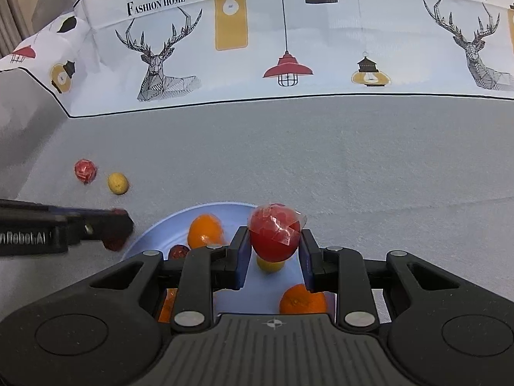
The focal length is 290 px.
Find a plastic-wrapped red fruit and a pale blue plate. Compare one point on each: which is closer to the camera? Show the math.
Plastic-wrapped red fruit: at (275, 232), depth ≈ 14.1 cm
Pale blue plate: at (154, 237), depth ≈ 26.1 cm
Depths: 14.1 < 26.1
Closer: plastic-wrapped red fruit
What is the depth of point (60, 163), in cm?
38.0
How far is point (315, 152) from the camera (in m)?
0.35
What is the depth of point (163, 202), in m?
0.32
